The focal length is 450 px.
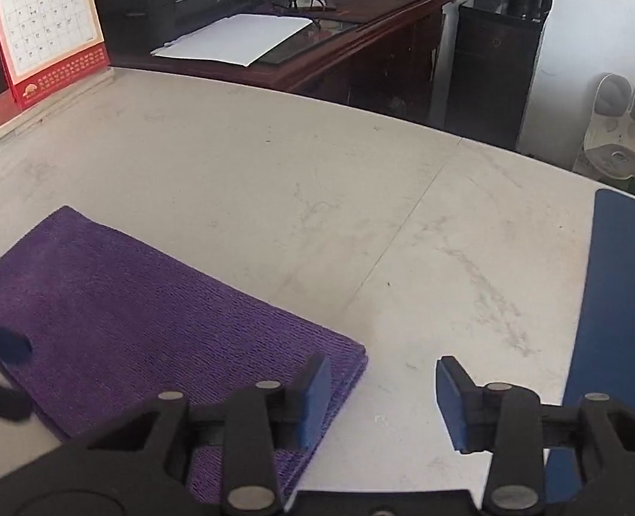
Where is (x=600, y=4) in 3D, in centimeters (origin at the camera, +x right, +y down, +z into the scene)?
(104.6, -99.8, 126.0)

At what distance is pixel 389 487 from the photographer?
21.1 centimetres

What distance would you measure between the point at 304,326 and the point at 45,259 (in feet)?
0.777

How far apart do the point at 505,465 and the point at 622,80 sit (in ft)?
6.289

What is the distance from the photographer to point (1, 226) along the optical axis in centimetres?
39.7

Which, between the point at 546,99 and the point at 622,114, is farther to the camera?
the point at 546,99

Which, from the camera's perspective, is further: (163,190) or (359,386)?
(163,190)

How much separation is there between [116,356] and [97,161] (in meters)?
0.295

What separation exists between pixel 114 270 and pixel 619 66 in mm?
1868

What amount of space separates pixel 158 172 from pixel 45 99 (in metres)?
0.331

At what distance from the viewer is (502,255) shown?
1.081 feet

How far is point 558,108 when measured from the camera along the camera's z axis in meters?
1.628

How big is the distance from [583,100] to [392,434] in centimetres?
184.4

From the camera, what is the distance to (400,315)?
294mm

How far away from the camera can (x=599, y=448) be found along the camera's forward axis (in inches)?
2.33

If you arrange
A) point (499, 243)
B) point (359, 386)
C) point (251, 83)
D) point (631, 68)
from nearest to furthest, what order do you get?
point (359, 386), point (499, 243), point (251, 83), point (631, 68)

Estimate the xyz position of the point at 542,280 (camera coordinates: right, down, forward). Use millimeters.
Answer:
(169, 17, 308)

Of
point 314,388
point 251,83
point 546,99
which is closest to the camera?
point 314,388

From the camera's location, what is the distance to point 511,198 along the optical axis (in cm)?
38.0

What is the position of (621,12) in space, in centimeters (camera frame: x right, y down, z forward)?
(112.6, -96.6, 123.0)

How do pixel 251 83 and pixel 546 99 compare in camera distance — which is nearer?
pixel 251 83

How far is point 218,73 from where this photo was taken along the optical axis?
0.697m

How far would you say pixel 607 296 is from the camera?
0.289 meters
